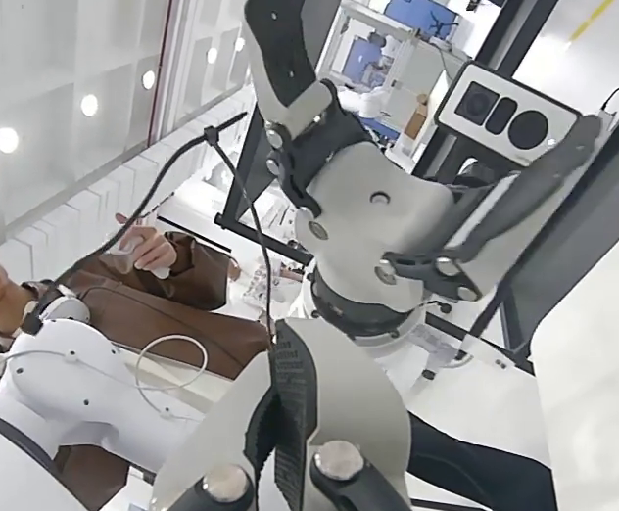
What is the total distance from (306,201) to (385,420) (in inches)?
5.28

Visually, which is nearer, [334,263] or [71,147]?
[334,263]

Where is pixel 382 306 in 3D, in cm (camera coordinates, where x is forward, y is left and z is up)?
(23.9, -3.7, -2.6)

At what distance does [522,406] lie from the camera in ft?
4.69

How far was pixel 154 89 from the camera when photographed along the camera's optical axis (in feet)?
15.90

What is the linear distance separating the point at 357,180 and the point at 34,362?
0.41m

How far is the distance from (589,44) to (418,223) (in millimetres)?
2218

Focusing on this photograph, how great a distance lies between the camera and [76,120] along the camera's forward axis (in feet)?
13.43

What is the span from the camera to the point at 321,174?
0.693 ft

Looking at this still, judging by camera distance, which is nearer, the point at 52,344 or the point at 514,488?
the point at 52,344

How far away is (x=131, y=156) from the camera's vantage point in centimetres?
481.7

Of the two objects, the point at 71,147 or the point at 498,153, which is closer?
the point at 498,153

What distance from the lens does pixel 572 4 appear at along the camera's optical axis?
2366 mm

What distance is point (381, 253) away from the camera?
0.673 ft

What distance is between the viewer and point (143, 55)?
180.13 inches

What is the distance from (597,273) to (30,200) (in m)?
4.35

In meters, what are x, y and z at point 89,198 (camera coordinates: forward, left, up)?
(4.014, 1.847, 0.479)

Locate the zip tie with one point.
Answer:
[213, 135]
